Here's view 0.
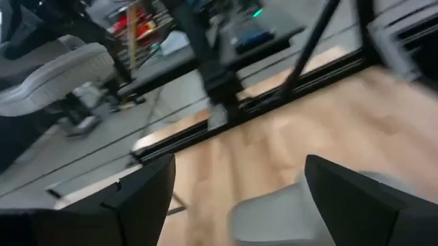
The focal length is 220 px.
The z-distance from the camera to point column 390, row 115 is 16.0 inches.
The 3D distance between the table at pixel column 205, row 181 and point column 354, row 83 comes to 16.4 inches.
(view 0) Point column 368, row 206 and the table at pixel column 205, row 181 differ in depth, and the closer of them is point column 368, row 206.
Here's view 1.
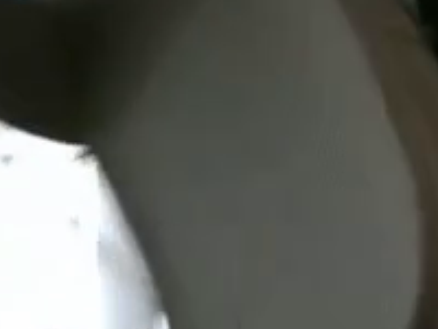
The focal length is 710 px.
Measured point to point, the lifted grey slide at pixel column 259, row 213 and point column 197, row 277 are 0.9 inches apart.
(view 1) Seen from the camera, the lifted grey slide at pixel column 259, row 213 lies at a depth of 5.8 inches.
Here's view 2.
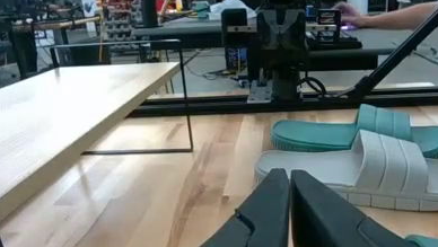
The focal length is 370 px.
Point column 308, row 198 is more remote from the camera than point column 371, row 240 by 0.8 inches.
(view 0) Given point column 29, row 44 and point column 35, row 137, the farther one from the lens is point column 35, row 137.
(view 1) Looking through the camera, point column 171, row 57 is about 7.0 inches away.
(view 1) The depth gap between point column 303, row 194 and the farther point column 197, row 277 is 0.9 inches.
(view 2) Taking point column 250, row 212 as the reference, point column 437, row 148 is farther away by 15.3 inches.
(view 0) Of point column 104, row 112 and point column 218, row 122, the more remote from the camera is point column 104, row 112.
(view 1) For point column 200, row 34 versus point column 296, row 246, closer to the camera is point column 296, row 246.
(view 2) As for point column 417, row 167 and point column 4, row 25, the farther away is point column 4, row 25.
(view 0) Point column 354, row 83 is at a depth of 20.4 inches.
